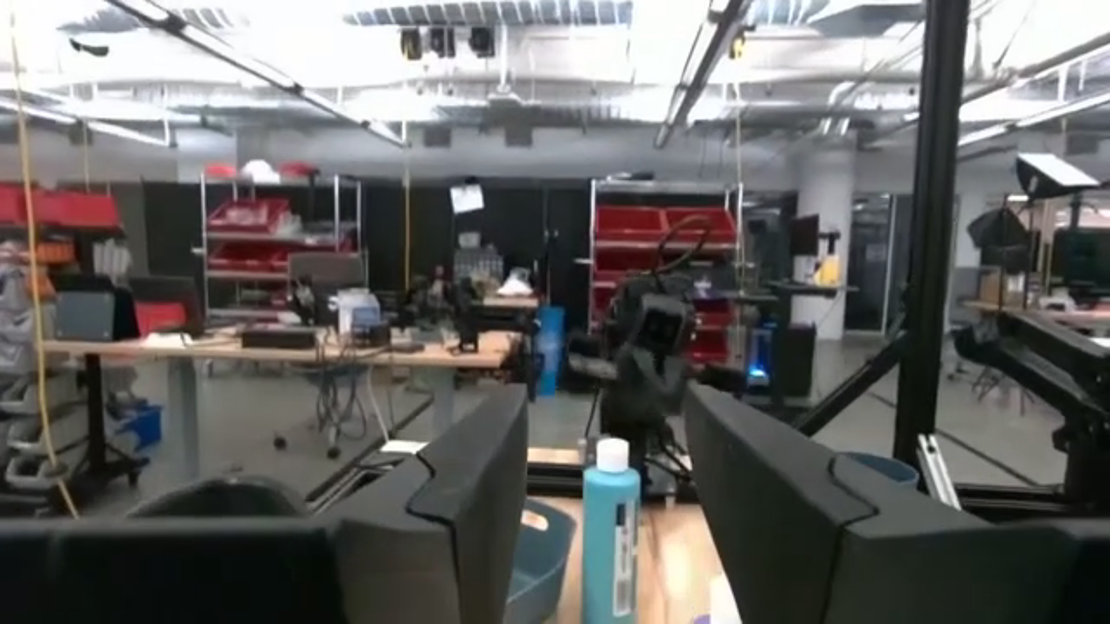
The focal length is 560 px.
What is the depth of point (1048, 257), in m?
4.112
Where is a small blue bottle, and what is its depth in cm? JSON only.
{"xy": [611, 479], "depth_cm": 47.6}
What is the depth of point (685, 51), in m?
4.234
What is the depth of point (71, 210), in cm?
232.3
